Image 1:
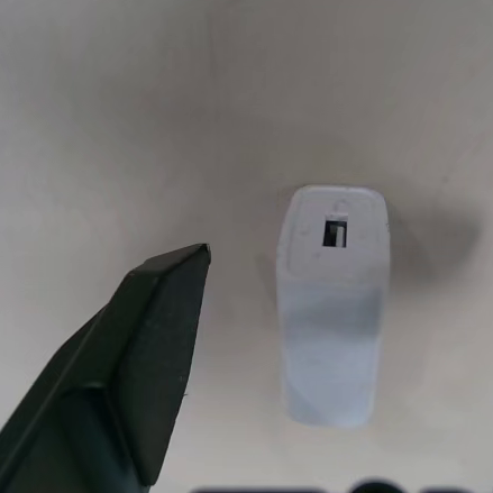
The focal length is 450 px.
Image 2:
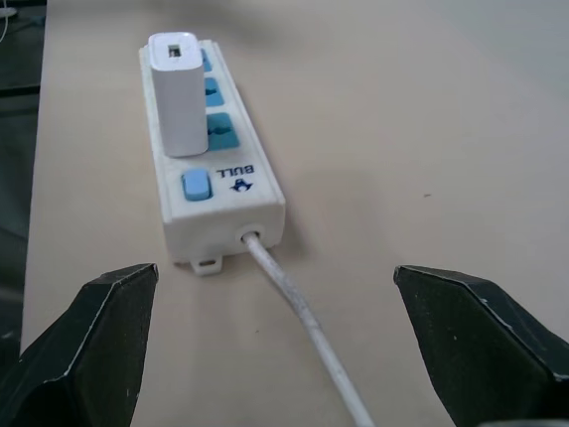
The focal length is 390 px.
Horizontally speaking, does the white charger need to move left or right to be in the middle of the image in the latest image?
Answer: Right
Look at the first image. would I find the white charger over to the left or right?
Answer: Right
